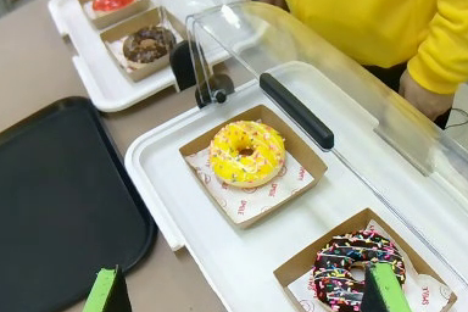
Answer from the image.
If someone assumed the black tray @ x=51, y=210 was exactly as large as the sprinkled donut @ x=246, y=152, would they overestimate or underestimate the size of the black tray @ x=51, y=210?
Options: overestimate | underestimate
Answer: underestimate
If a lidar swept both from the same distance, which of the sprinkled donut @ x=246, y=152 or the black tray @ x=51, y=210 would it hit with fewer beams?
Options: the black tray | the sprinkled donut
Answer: the sprinkled donut
